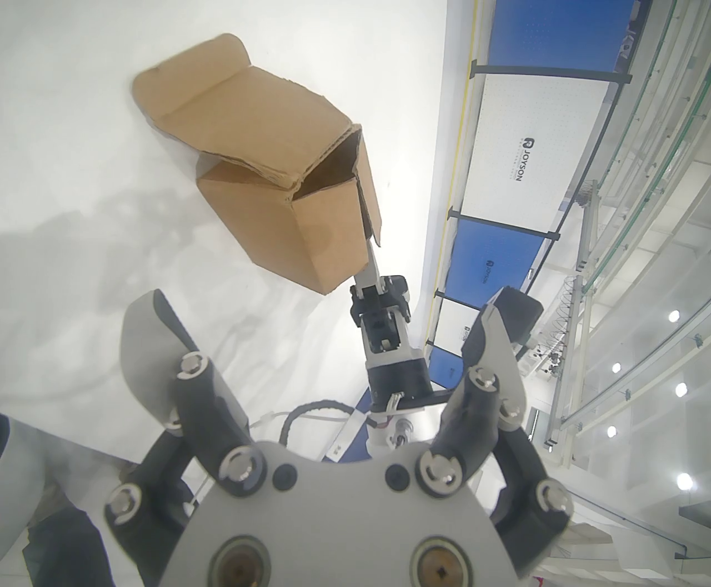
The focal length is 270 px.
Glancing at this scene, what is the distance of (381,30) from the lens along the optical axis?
25.9cm

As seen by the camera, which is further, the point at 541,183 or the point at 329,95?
the point at 541,183

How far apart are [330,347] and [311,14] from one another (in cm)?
37.7

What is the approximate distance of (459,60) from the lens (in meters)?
2.00

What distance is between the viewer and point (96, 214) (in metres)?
0.13

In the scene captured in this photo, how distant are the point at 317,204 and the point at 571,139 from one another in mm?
3049

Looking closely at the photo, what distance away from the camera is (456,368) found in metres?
5.21

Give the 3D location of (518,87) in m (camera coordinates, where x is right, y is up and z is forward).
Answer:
(1.484, 1.763, 2.145)

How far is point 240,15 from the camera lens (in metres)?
0.15

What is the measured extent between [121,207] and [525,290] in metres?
4.02

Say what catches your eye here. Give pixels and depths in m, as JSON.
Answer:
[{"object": "carton", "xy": [266, 183], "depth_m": 0.138}]

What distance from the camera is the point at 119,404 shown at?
6.88 inches

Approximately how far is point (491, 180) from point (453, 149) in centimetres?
55.5

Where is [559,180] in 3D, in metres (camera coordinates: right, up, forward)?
(1.999, 1.053, 2.375)

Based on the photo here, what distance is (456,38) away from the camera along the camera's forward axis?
182.7 centimetres

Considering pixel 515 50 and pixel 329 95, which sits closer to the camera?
pixel 329 95

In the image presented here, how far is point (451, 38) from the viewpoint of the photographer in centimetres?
178.3

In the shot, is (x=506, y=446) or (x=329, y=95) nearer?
(x=506, y=446)
